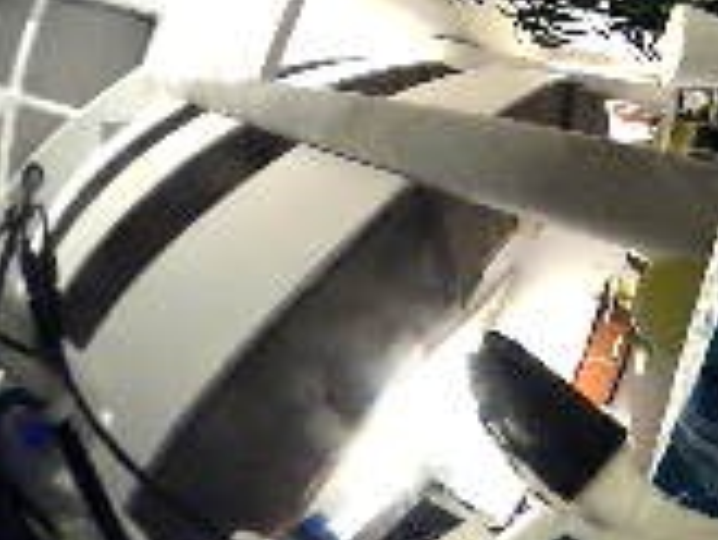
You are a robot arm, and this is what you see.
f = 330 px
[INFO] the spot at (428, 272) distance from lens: 2.83 metres.
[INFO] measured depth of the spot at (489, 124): 1.80 metres.
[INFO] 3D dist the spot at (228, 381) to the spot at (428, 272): 1.71 metres.
